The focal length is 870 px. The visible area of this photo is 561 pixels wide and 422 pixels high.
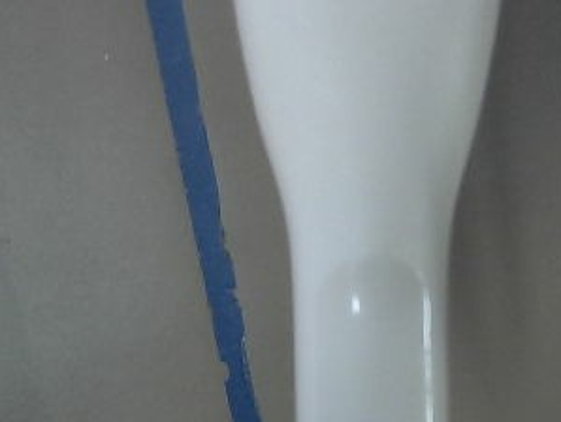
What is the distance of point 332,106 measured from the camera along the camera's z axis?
110 mm

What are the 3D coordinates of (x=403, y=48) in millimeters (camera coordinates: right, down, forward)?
(15, -20, 109)

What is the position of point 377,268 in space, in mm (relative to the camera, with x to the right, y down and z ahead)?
(12, 7, 109)

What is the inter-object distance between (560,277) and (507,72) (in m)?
0.071

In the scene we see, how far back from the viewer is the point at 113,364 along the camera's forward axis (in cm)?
28.0

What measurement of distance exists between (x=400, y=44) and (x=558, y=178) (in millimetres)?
184

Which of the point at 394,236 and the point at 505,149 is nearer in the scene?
the point at 394,236

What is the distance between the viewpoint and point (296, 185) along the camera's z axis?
114 millimetres

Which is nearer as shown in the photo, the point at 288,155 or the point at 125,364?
the point at 288,155

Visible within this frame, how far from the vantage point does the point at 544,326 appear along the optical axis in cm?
29.1

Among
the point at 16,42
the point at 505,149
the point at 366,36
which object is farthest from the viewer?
the point at 505,149

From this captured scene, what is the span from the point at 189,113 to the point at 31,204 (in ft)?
0.179

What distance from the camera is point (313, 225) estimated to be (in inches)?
4.41

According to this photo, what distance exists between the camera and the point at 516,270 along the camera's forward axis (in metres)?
0.285

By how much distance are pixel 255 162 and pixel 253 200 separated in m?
0.012

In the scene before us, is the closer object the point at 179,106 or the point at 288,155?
the point at 288,155

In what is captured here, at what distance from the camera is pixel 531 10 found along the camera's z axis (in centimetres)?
26.3

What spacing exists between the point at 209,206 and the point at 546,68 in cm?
11.1

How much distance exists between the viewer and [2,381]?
0.912ft

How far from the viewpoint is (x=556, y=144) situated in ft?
0.901

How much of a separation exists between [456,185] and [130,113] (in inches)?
6.32

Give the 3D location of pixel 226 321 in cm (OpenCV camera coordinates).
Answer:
(-1.7, 3.6, 28.0)

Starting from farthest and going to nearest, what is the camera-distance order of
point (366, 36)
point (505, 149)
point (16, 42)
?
point (505, 149)
point (16, 42)
point (366, 36)
